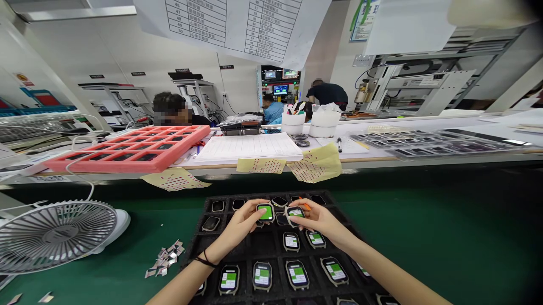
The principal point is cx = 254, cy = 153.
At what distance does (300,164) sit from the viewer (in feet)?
1.140

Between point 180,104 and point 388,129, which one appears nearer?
point 388,129

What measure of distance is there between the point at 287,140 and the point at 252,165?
0.194 meters

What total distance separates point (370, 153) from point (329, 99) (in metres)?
1.780

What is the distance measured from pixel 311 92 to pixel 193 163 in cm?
222.6

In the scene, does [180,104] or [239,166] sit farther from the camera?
[180,104]

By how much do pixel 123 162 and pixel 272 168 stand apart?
0.362 m

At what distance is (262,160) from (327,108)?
1.048ft

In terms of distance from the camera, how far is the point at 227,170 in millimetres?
369

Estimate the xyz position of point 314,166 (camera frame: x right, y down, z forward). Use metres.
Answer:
(0.158, 0.045, 0.354)

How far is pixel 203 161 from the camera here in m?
0.363

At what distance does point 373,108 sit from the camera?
1248 millimetres

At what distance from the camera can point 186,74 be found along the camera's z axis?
1.826m

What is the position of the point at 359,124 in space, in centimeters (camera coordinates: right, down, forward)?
(48.9, -17.8, 62.9)

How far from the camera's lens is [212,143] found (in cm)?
48.2

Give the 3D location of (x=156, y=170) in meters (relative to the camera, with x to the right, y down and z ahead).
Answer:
(-0.236, 0.054, 0.326)

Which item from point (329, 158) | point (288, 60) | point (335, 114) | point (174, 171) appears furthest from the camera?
point (335, 114)

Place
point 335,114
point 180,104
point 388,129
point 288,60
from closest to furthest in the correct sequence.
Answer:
point 288,60 < point 335,114 < point 388,129 < point 180,104

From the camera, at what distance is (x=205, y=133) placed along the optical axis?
1.873 feet

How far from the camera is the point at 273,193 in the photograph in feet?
1.576

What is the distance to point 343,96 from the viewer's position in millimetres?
1779

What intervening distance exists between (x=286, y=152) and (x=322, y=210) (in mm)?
199

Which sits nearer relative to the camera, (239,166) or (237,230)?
(237,230)
